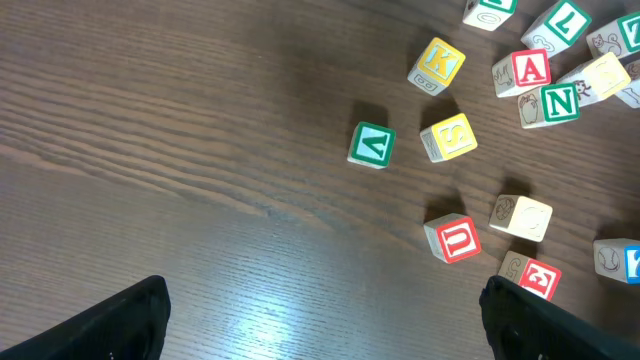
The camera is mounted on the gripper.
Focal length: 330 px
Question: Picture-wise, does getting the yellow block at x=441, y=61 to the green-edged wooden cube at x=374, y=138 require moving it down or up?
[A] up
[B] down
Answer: [B] down

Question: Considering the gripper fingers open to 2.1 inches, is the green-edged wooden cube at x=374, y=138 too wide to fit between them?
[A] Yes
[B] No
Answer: [B] No

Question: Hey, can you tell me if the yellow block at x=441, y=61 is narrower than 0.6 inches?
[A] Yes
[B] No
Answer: [B] No

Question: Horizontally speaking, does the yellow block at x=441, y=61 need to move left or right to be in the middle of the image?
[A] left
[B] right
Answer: [A] left

